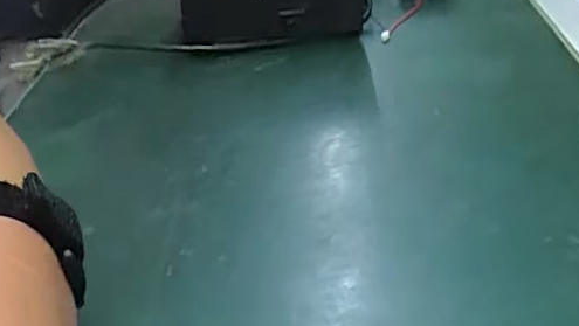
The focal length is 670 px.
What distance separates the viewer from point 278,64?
490 millimetres

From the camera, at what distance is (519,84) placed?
444 mm

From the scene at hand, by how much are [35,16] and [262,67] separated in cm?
47.1

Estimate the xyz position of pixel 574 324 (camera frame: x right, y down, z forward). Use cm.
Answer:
(11.6, 6.5, 27.2)

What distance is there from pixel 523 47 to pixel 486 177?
0.531 feet

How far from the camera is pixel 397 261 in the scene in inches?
12.12

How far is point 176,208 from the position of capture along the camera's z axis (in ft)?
1.167

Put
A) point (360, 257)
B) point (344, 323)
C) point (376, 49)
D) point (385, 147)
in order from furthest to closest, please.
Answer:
point (376, 49) > point (385, 147) > point (360, 257) > point (344, 323)

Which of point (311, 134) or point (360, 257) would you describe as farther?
point (311, 134)

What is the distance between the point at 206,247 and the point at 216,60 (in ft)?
0.706

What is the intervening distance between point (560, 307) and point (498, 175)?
10.3 centimetres

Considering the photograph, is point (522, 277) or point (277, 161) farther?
point (277, 161)

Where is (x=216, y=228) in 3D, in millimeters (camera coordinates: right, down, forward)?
(-37, 34, 345)

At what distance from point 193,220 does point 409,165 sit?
0.414 ft

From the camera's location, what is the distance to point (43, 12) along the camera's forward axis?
83.2cm

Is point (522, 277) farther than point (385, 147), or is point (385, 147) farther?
point (385, 147)

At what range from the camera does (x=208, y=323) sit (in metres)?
0.294

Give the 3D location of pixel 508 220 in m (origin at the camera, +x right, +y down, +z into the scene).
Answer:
(0.109, 0.028, 0.333)

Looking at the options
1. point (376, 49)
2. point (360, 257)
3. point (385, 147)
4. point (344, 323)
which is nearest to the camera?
point (344, 323)

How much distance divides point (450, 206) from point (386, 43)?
197 millimetres

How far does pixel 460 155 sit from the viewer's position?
0.382 m

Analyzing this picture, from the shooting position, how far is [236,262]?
31.8cm

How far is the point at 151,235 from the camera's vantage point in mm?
340
